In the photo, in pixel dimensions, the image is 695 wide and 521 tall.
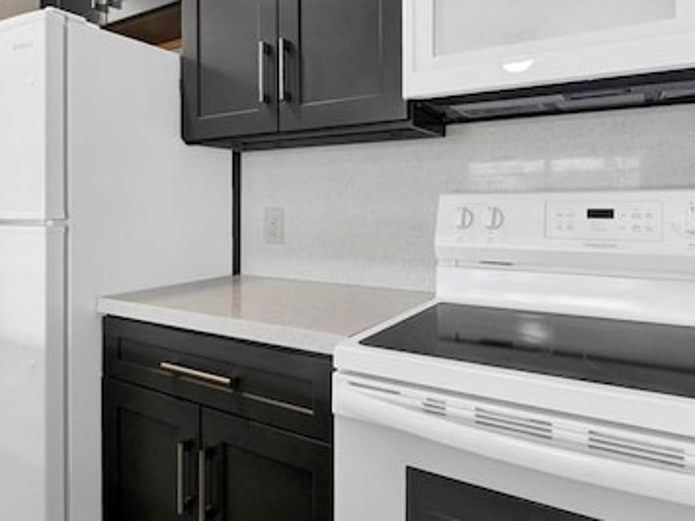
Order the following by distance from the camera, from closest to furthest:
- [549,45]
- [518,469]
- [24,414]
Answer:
1. [518,469]
2. [549,45]
3. [24,414]

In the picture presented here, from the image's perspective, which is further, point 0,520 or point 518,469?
point 0,520

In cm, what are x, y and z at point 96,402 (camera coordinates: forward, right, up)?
(151, -72, -41)

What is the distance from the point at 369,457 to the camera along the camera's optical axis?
1.07m

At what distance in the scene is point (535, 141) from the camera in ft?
5.08

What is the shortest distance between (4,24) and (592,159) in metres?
1.61

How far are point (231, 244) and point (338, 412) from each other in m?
1.10

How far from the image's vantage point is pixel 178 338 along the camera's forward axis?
1366 mm

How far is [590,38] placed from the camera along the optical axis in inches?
44.1

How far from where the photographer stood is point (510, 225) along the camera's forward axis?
148 centimetres

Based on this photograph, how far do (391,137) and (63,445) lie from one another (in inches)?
50.1

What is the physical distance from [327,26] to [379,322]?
800 mm

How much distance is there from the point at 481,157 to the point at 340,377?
0.86 metres

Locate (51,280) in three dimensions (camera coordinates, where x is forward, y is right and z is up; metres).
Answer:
(1.33, -0.77, -0.05)

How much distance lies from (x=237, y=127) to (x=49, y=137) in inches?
21.3

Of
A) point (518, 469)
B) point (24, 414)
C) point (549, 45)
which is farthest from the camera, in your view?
point (24, 414)

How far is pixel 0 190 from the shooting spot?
137 centimetres

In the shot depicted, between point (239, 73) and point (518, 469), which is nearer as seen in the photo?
point (518, 469)

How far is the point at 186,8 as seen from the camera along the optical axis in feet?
5.41

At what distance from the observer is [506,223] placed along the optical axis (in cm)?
149

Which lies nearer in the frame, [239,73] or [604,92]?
[604,92]

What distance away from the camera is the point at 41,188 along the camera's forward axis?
128cm

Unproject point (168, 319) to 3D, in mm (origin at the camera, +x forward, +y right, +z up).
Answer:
(1370, -467, -149)
